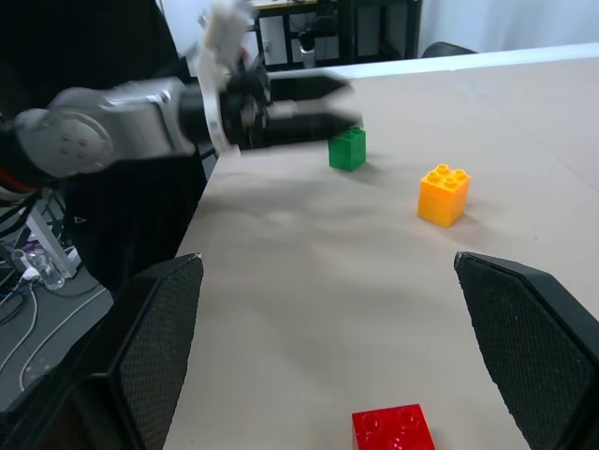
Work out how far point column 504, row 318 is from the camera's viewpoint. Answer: 3.1 inches
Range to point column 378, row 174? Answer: 15.2 inches
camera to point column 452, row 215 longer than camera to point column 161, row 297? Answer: yes
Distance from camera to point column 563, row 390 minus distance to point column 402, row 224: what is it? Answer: -9.9 inches
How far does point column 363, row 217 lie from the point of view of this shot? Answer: 12.9 inches
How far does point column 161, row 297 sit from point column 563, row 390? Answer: 2.9 inches
